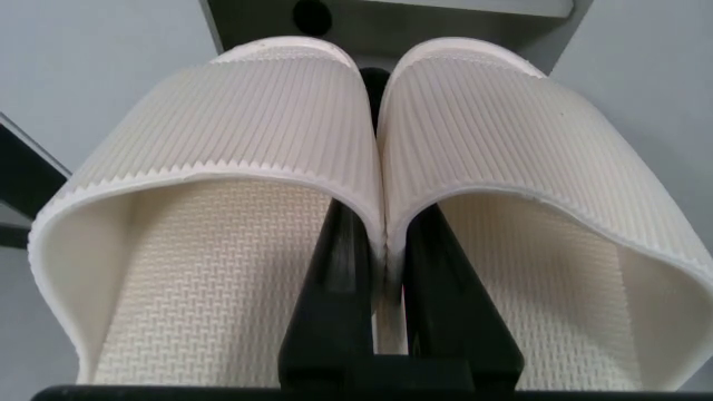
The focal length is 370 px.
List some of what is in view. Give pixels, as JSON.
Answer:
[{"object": "cream slippers", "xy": [223, 167]}]

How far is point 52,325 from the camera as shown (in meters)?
0.766
